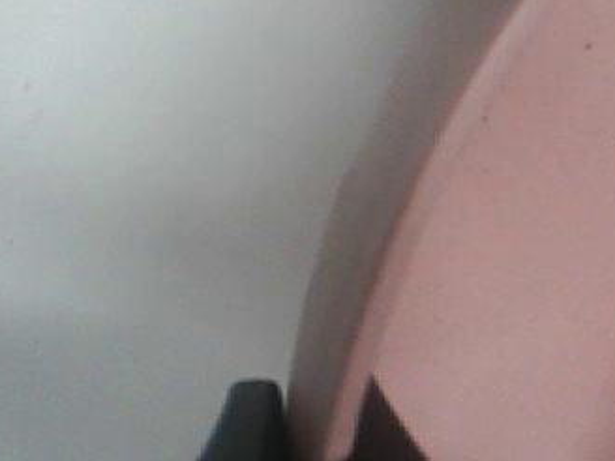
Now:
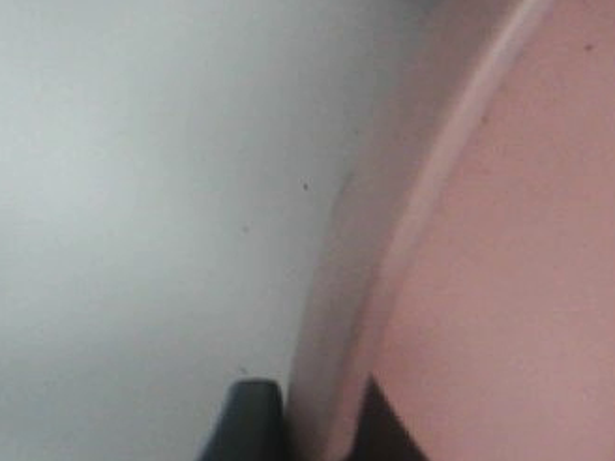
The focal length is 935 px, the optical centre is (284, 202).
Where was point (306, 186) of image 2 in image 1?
out of view
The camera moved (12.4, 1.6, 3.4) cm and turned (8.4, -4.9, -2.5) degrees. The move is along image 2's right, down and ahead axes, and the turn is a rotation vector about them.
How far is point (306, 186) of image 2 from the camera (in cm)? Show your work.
Match in image 1: out of view, so can't triangulate
Depth ≈ 20.9 cm
